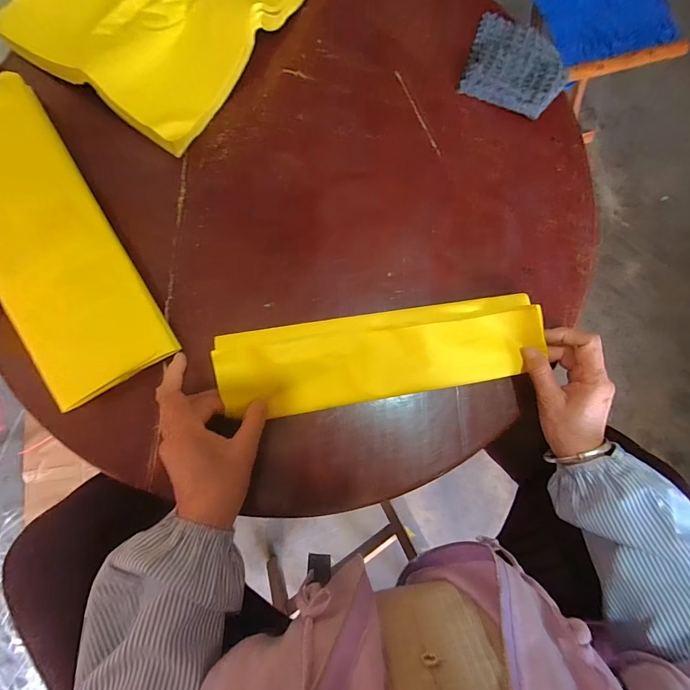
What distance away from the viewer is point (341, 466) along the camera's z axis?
37.8 centimetres

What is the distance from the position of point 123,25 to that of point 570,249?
0.588m

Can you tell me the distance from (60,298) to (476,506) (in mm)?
913

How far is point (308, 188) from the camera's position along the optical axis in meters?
0.418

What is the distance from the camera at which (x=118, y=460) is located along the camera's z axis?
1.183ft

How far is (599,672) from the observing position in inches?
7.46

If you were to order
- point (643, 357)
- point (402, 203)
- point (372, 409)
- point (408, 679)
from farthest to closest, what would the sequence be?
point (643, 357)
point (402, 203)
point (372, 409)
point (408, 679)

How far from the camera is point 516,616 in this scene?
23.1 cm

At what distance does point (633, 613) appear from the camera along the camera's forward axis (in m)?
0.298

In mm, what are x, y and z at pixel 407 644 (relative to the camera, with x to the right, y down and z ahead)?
(43, 207, 233)

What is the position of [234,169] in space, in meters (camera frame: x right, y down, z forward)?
(-0.131, -0.207, 0.411)

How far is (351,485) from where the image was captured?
0.375 meters

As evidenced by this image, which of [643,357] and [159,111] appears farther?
[643,357]

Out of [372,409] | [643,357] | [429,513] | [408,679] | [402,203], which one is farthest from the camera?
[643,357]

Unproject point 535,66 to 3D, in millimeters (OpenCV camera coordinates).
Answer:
(246, -358, 444)

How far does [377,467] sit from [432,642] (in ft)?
0.522

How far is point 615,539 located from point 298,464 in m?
0.316

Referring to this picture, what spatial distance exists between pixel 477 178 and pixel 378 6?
0.884 feet

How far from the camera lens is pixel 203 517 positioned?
0.942ft

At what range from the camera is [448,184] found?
0.433 metres

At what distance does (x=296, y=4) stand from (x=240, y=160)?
223 millimetres

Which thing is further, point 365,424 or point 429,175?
point 429,175
